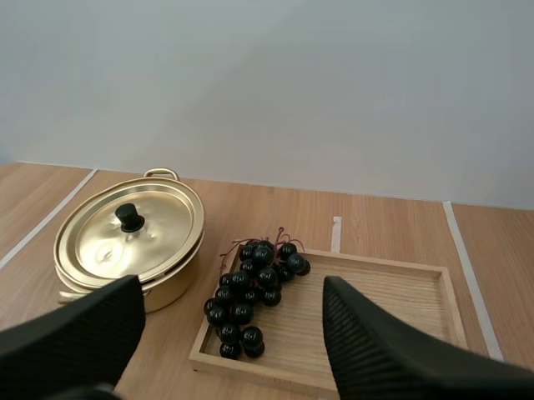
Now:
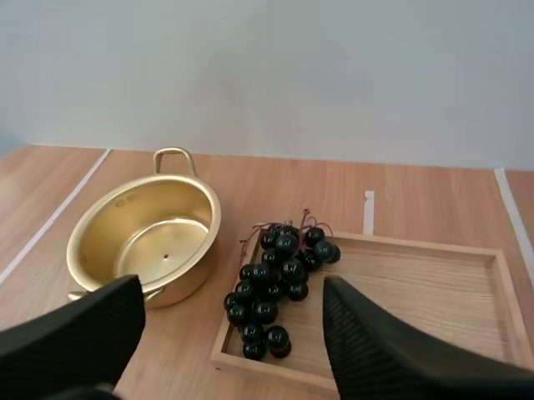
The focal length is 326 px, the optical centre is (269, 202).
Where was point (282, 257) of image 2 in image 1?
[259, 267]
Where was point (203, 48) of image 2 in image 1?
[196, 84]
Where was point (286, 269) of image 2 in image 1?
[262, 276]
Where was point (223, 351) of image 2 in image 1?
[201, 351]
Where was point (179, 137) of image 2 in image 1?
[166, 162]
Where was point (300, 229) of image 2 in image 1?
[275, 245]
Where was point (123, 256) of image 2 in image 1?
hidden
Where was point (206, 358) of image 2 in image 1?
[184, 360]
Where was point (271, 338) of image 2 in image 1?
[247, 337]
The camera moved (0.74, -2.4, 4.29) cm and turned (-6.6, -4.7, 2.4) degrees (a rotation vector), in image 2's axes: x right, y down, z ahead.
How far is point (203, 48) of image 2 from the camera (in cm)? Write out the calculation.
In image 1: (196, 84)
Lens distortion: small
Corrected for the turn = (196, 84) rotated by (6.6, 4.7, -2.4) degrees = (215, 45)
Parallax in x = 215 - 203 = 12 px
Pixels from centre = 215 - 269 = -54 px
Depth = (focal length * move right - pixels from centre * move ahead) / parallax = (326 * 0.74 - (-54) * 4.29) / 12 = (241.24 - (-231.66)) / 12 = 472.9 / 12 = 39.4 cm
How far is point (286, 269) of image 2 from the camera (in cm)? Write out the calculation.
In image 1: (262, 276)
Lens distortion: small
Corrected for the turn = (262, 276) rotated by (6.6, 4.7, -2.4) degrees = (291, 237)
Parallax in y = 237 - 269 = -32 px
Pixels from centre = 237 - 202 = 35 px
Depth = (focal length * move down - pixels from centre * move ahead) / parallax = (326 * (-2.4) - 35 * 4.29) / (-32) = (-782.4 - 150.15) / (-32) = -932.55 / (-32) = 29.1 cm
